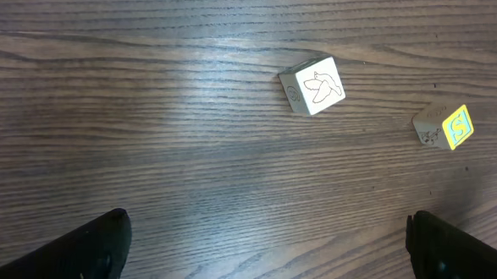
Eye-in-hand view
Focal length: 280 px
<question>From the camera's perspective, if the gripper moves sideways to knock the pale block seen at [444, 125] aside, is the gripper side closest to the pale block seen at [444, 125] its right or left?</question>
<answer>Right</answer>
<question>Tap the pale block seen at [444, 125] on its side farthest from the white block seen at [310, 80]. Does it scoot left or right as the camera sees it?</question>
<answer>Left</answer>
